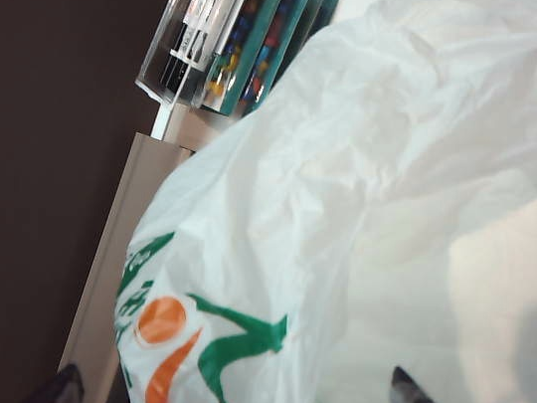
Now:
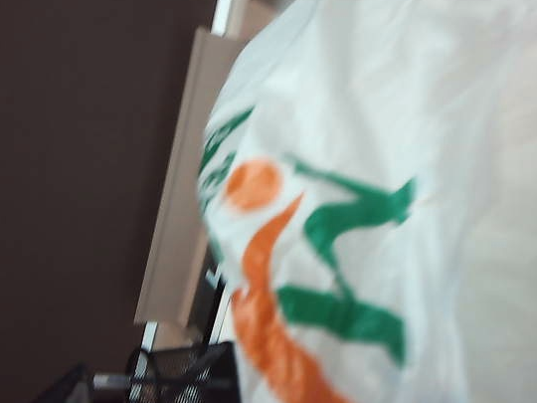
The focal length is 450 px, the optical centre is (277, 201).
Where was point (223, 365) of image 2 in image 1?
out of view
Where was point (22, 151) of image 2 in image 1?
out of view
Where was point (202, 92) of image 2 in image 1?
[136, 190]
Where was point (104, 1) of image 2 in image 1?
[48, 105]
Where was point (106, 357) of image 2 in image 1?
out of view
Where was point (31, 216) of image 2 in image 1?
out of view
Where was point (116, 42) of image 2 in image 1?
[55, 141]
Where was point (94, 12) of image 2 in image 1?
[37, 114]
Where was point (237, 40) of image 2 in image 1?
[174, 144]
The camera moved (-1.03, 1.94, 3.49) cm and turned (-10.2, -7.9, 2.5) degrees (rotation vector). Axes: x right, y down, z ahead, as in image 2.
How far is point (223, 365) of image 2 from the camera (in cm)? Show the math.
In image 1: out of view, so can't triangulate
Depth ≈ 45.2 cm
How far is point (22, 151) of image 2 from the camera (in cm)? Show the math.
In image 1: out of view, so can't triangulate
Depth ≈ 45.7 cm
